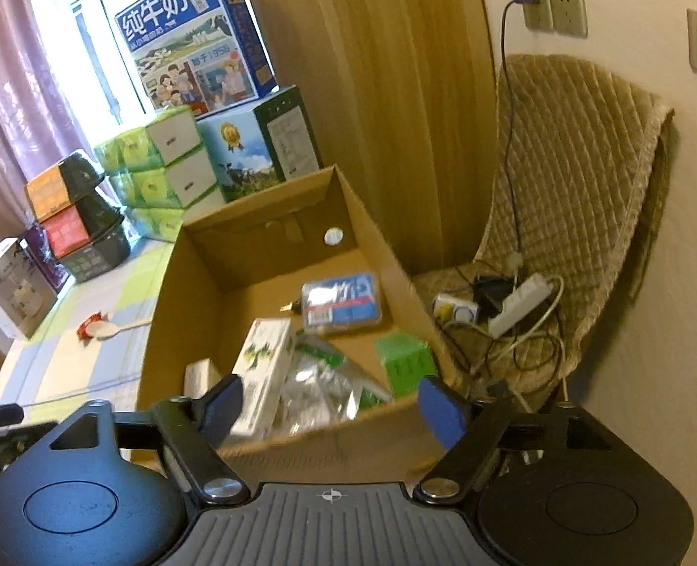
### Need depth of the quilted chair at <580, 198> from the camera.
Roughly 21.5 inches

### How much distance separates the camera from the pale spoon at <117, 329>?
Roughly 20.5 inches

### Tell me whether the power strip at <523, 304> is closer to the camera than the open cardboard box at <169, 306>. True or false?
False

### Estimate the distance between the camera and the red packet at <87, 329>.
Roughly 19.9 inches

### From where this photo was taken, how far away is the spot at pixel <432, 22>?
Roughly 25.2 inches

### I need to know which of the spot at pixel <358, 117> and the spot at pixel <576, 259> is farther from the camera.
The spot at pixel <358, 117>

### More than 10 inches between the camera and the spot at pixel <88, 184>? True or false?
True

